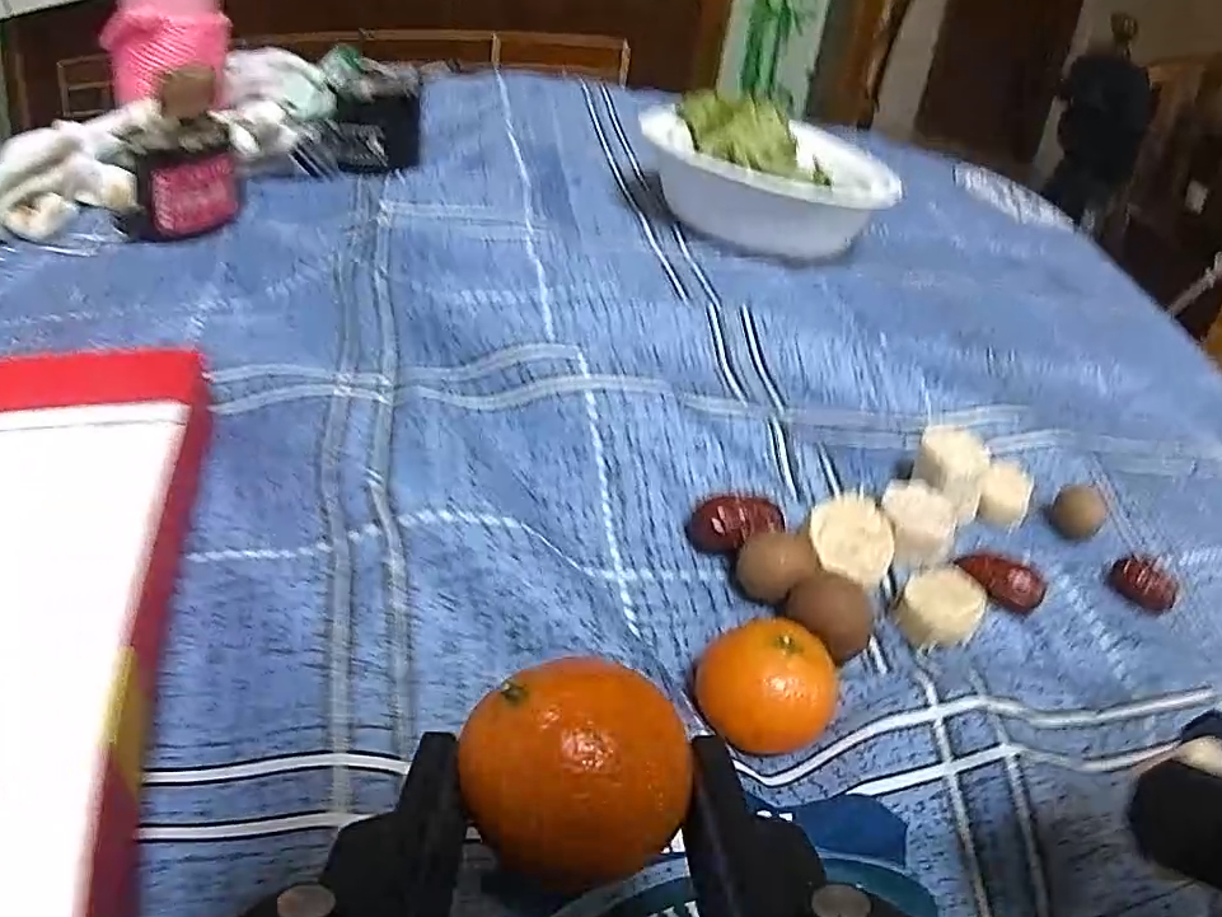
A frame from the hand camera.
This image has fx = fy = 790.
Operator: Quick one: tapping the dark jar at [183, 183] to move it farther from the orange at [574, 771]. left or right side, as seen in the image?
Robot: right
Operator: If the camera may only move in a straight line, which of the pink-wrapped jar at [167, 43] or the orange at [574, 771] is the shorter trip to bump?
Robot: the orange
Operator: Considering only the orange at [574, 771] and the dark jar at [183, 183], is the dark jar at [183, 183] in the foreground or the background?
Robot: the background
Operator: If x increases rightward in the image, is the image x of the orange at [574, 771] minus the image x of the pink-wrapped jar at [167, 43] positive or negative?
Robot: positive
Operator: To spot the dark jar at [183, 183] near the end of an edge-to-edge sweep of the photo, should the sweep begin at the right or left edge?
Robot: right
